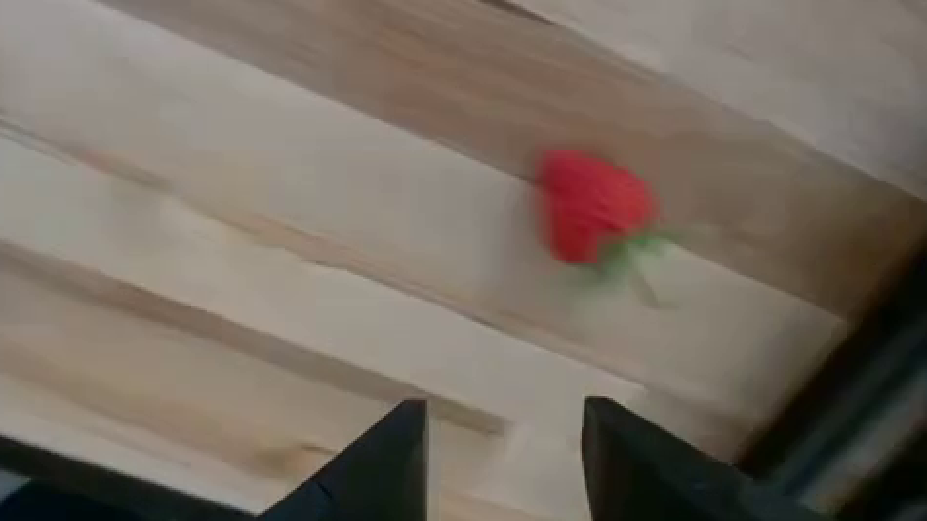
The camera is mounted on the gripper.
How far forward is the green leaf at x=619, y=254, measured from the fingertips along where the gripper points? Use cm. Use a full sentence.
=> For the fingertips to be even with the green leaf at x=619, y=254, the arm must advance 10.4cm.
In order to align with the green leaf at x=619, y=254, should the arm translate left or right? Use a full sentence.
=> To grasp the green leaf at x=619, y=254, the jaws have to slide right.
